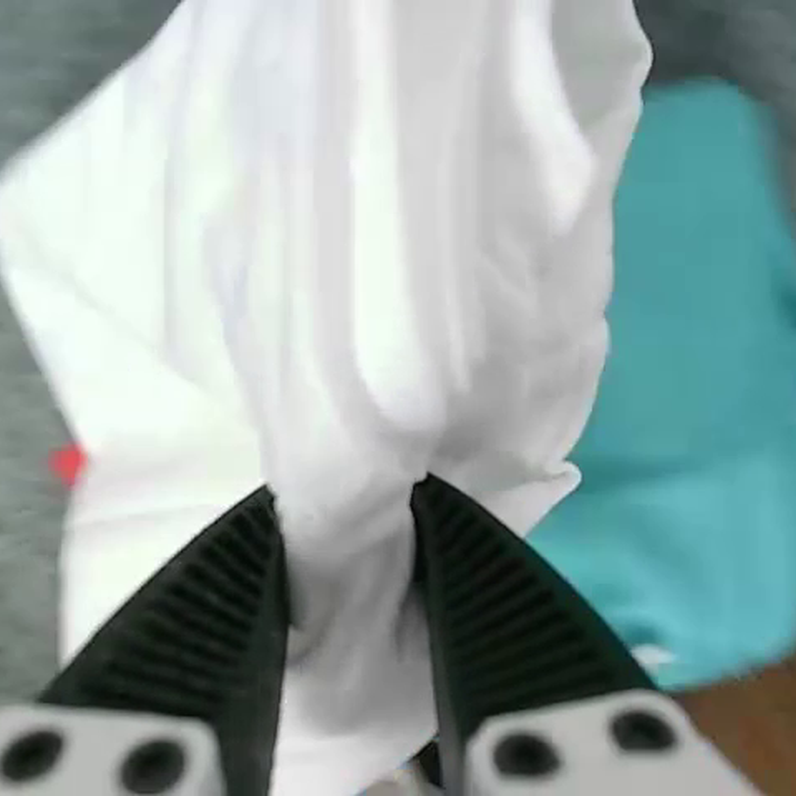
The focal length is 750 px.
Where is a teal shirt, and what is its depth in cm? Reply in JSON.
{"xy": [702, 382], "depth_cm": 18.1}
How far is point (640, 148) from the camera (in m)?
0.178
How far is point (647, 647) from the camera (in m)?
0.177
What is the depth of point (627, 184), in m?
0.180
